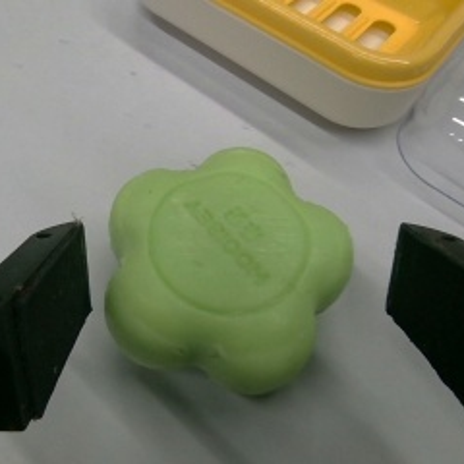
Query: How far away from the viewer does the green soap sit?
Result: 9.8 centimetres
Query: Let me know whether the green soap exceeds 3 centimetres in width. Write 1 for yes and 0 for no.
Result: 1
